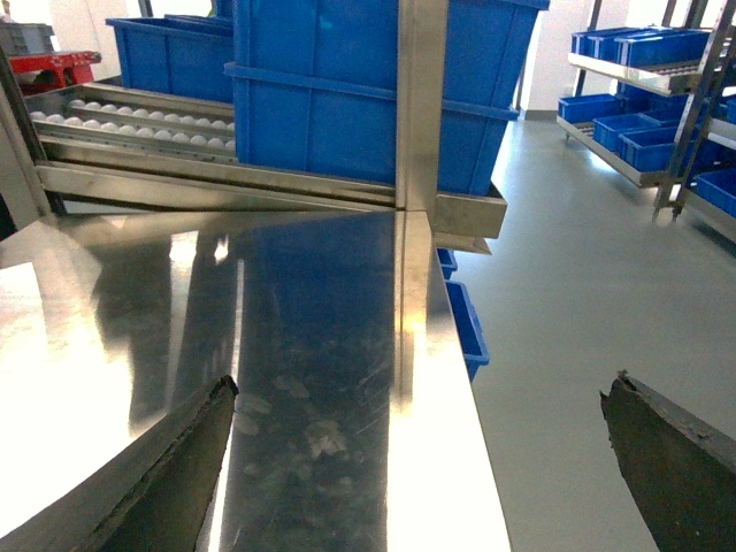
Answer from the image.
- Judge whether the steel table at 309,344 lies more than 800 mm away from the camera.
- No
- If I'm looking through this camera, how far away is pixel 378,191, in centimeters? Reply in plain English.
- Pixel 378,191 is at a depth of 78.5 cm.
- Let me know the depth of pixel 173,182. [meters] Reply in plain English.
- In this image, the depth of pixel 173,182 is roughly 0.753 m.
